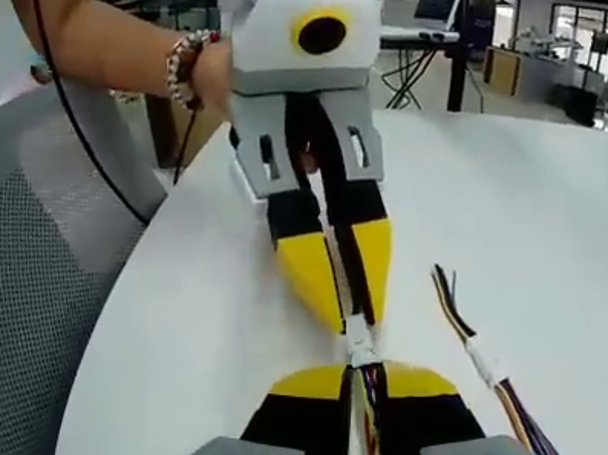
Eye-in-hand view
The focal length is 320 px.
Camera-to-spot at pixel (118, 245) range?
About 0.273 m
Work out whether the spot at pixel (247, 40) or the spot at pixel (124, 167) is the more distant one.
The spot at pixel (124, 167)
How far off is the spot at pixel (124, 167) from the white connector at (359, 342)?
About 0.287 m
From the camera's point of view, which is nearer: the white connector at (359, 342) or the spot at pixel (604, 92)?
The white connector at (359, 342)
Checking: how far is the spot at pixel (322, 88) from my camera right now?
About 0.168 m
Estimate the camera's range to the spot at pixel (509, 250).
About 0.228 m
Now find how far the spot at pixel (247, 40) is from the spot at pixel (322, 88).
About 0.054 m
